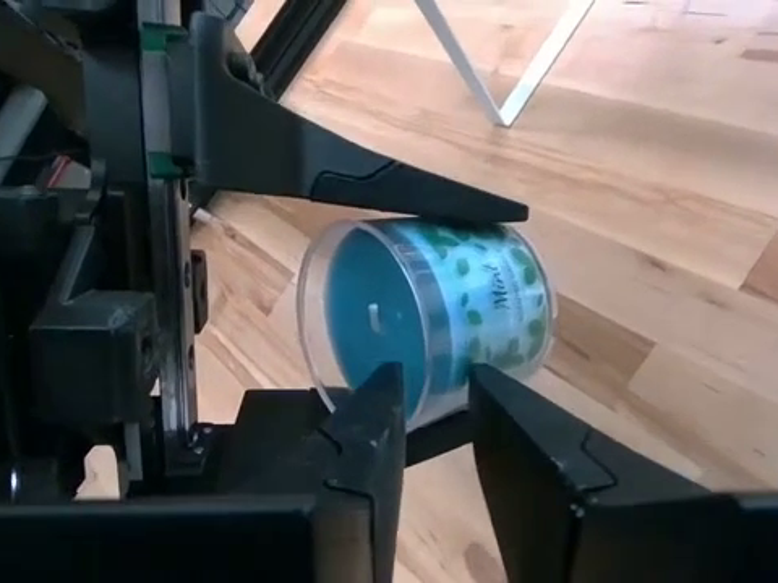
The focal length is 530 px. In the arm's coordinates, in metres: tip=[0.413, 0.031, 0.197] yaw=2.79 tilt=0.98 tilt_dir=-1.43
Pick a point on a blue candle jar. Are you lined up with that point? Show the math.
Blue candle jar: pixel (425, 297)
Spot straight below the gripper: (442, 383)
Gap right in the picture: about 0.003 m
Gap up in the picture: about 0.014 m
Picture right, in the arm's axes = (cos(yaw), sin(yaw)) = (cos(2.79), sin(2.79)) = (-0.939, 0.344)
Picture up, in the arm's axes = (-sin(yaw), cos(yaw)) = (-0.344, -0.939)
Move = gap right * picture right + gap up * picture up = 0.003 * (-0.939, 0.344) + 0.014 * (-0.344, -0.939) = (-0.008, -0.012) m
Target = tip + move = (0.413, 0.031) + (-0.008, -0.012) = (0.405, 0.019) m
Length of the move = sqrt((-0.008)^2 + (-0.012)^2) = 0.014 m
Lined up (within 0.02 m)? 0.014 < 0.02, so yes
